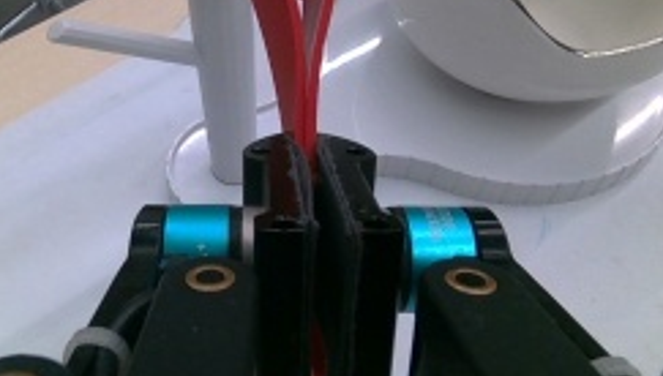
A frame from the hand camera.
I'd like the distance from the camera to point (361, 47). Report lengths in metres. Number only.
0.294
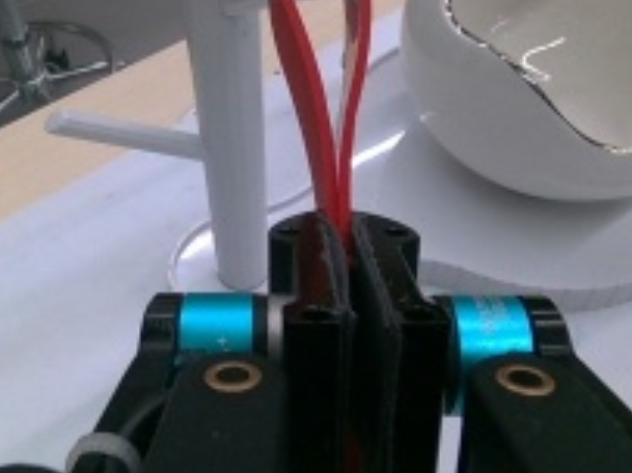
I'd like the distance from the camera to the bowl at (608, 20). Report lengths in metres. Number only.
0.300
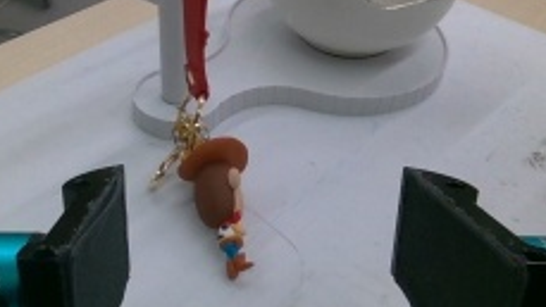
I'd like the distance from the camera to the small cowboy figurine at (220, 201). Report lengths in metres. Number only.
0.259
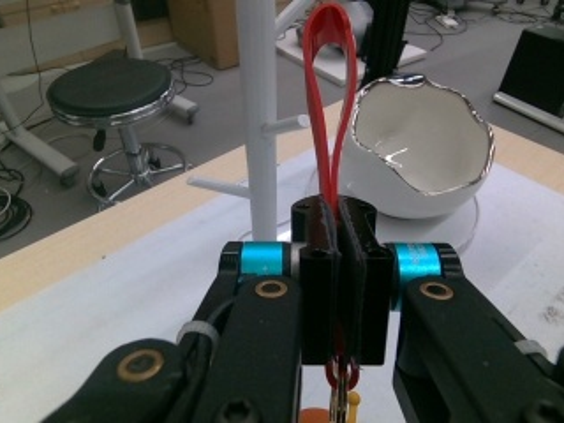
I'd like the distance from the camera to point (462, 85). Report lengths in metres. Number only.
2.069
